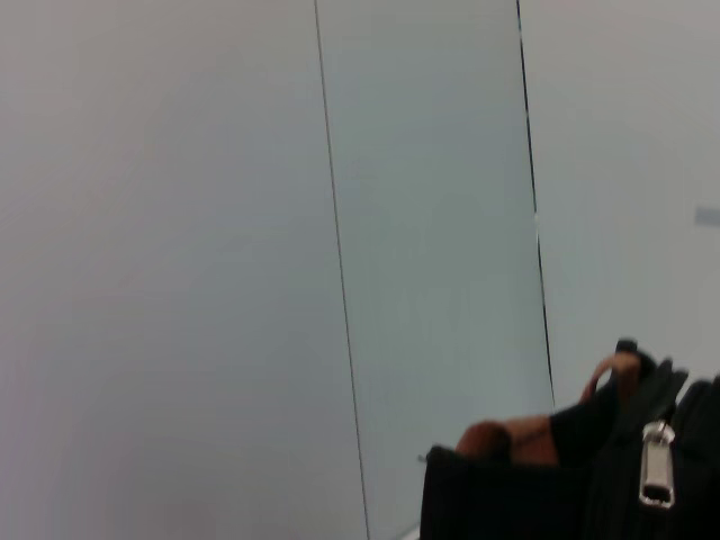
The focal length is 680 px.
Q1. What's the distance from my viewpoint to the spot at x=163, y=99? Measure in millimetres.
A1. Close to 425 mm.

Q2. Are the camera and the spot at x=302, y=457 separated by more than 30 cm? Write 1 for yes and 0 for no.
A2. 1

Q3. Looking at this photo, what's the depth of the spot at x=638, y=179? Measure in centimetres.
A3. It's roughly 78.4 cm from the lens.

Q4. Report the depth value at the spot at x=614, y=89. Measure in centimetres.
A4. The camera is 78.2 cm from the spot at x=614, y=89.

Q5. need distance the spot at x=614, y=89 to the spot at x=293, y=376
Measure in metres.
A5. That's roughly 0.523 m.

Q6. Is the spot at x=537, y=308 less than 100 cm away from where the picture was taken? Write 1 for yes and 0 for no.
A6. 1

